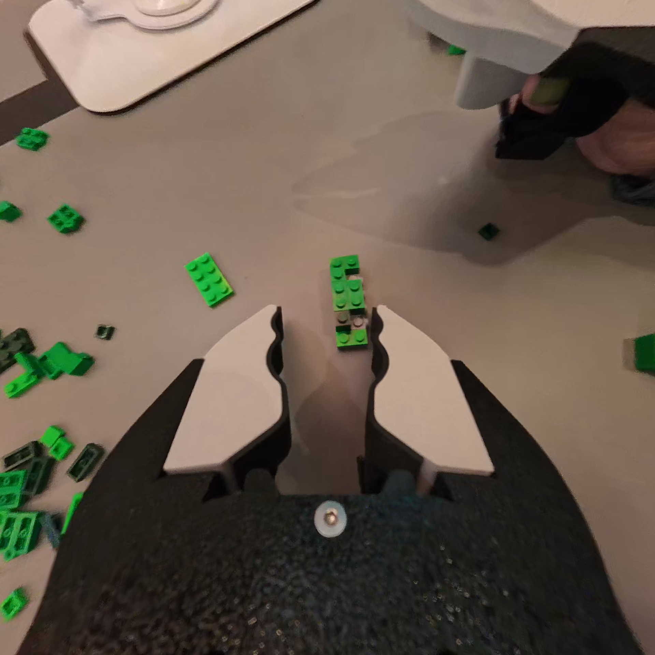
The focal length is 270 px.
**Estimate the distance from the camera to pixel (381, 230).
A. 17 cm B. 11 cm**
A. 17 cm

**Distance to pixel (582, 209) exceeds distance to pixel (248, 529) by how much?
A. 21 cm B. 11 cm C. 40 cm**
B. 11 cm

**Tell me if pixel (220, 467) is nearer to the camera than 3.8 cm.
A. No B. Yes**
A. No

